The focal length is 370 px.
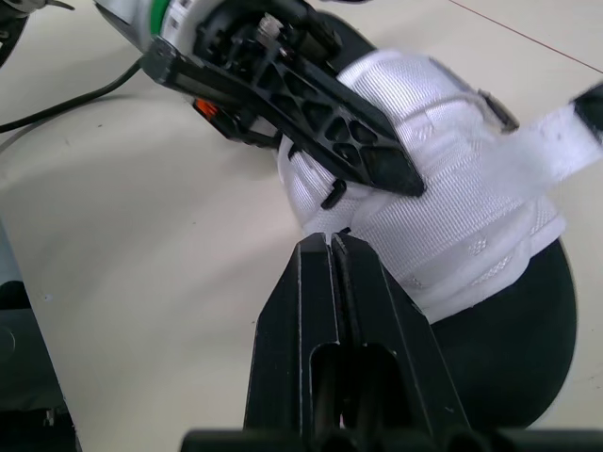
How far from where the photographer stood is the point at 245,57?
14.3 cm

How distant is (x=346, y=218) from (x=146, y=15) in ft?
0.427

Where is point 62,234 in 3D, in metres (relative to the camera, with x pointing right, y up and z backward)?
(-0.145, -0.005, -0.220)

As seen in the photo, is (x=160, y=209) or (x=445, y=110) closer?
(x=445, y=110)

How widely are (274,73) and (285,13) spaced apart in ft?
0.089

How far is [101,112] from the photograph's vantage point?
274 mm

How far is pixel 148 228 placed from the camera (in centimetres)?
21.7

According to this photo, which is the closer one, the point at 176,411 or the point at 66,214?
the point at 176,411

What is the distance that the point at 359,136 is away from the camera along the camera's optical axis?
0.442 ft

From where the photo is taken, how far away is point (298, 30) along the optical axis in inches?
5.96

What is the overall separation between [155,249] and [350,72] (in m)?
0.140

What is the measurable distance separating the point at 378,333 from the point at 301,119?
9.9 cm

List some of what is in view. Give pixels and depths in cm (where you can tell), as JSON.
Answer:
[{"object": "loose strap", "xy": [565, 140]}, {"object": "sandal", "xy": [451, 179], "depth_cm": 12.7}]

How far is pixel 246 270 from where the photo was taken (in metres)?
0.196

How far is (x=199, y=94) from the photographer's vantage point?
0.139 meters

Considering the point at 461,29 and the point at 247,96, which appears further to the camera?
the point at 461,29

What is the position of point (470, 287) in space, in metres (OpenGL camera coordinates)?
(0.059, -0.021, -0.130)

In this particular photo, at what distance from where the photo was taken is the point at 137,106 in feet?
0.897
